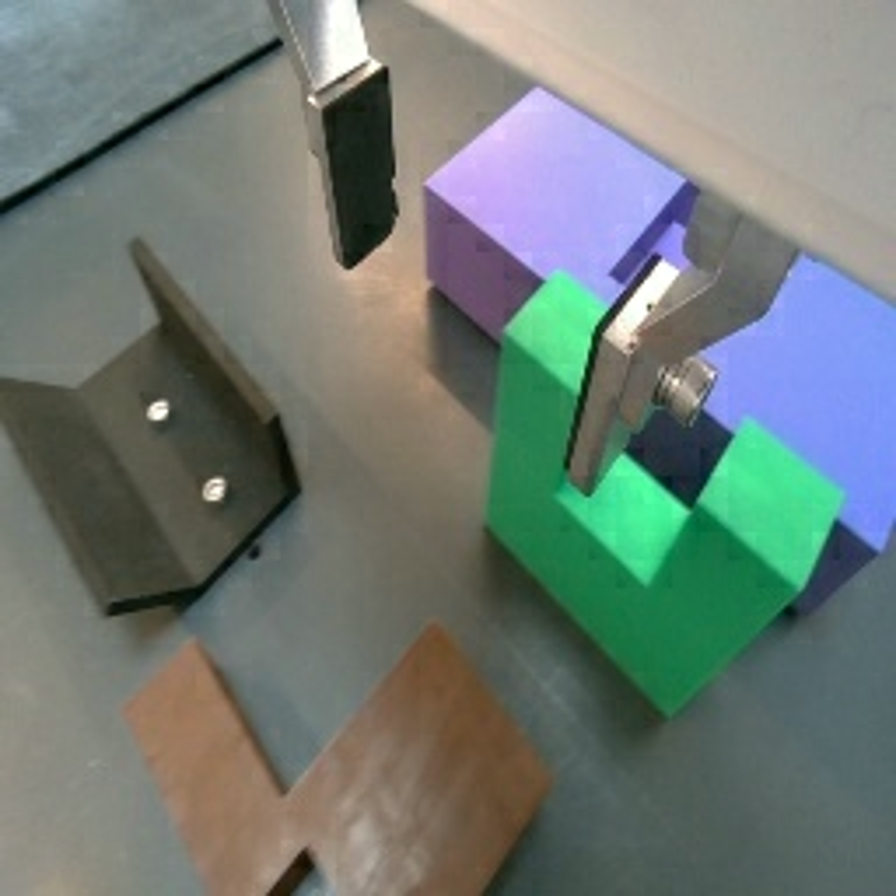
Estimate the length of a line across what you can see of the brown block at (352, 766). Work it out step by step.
Actual size ≈ 12.9 cm
Opposite edges: (159, 778), (536, 756)
Apparent size = sqrt((536 - 159)^2 + (778 - 756)^2) = 378 px
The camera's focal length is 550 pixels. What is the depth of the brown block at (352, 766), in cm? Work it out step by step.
Distance from the camera = focal length * actual size / apparent size = 550 * 12.9 / 378 = 18.8 cm
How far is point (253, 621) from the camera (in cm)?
23.9
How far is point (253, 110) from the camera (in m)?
0.41
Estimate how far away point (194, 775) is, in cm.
18.5
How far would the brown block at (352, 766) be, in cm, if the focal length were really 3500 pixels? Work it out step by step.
Distance from the camera = focal length * actual size / apparent size = 3500 * 12.9 / 378 = 119.4 cm
